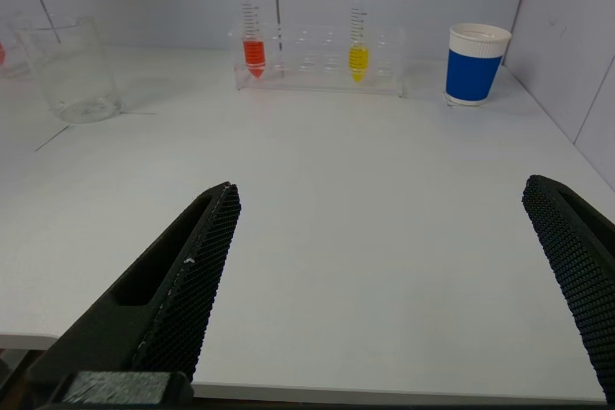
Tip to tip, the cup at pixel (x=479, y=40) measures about 10.8 cm.
